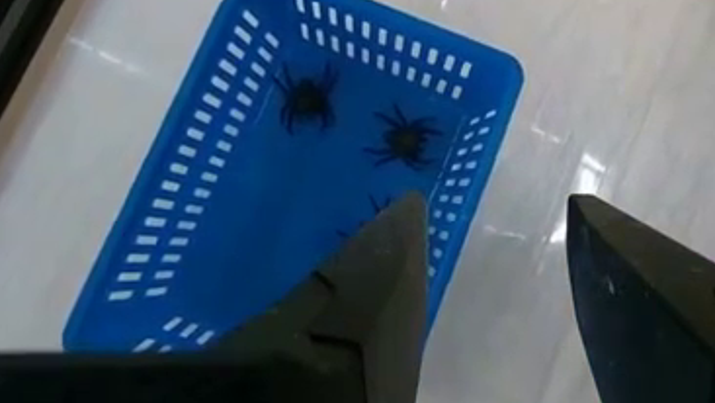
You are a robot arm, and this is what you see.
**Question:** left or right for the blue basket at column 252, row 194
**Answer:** left

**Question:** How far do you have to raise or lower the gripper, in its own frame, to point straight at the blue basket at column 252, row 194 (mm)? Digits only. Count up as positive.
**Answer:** -72

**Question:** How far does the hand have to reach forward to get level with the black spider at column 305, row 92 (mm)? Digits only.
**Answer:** 169

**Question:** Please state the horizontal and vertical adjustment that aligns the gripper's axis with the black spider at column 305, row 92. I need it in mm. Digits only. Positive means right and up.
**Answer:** [-72, -33]

